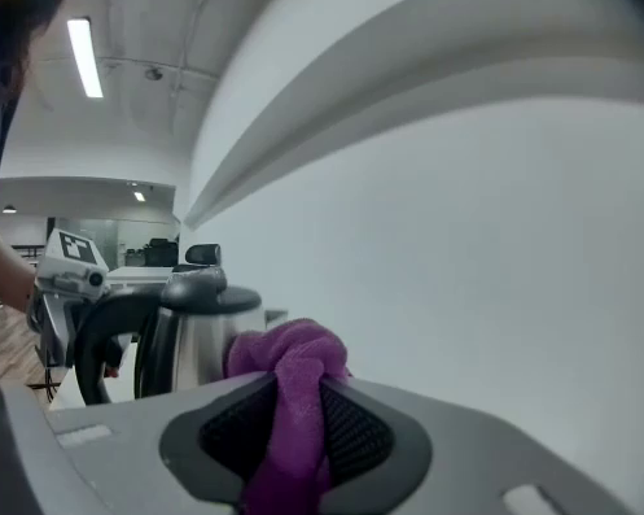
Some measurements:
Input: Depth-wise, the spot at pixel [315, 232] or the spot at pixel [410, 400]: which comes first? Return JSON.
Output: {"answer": "spot at pixel [410, 400]"}
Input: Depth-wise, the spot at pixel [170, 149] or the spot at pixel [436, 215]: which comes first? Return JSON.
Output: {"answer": "spot at pixel [436, 215]"}
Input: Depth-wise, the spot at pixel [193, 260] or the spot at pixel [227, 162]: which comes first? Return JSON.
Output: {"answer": "spot at pixel [227, 162]"}
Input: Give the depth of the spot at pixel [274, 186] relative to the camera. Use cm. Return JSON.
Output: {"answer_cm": 76.9}
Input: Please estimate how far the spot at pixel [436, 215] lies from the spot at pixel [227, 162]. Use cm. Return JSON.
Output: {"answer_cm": 94.6}
